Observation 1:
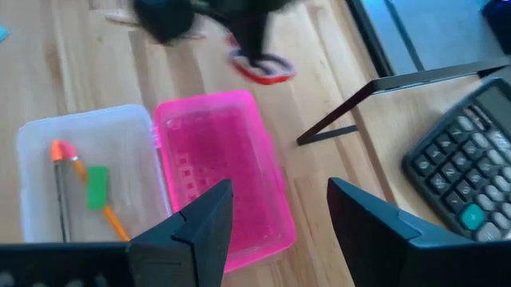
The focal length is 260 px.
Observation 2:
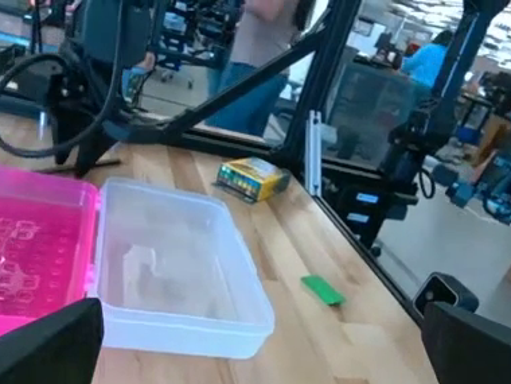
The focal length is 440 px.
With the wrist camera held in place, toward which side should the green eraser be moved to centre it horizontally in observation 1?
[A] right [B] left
A
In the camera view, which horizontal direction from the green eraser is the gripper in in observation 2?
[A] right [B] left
B
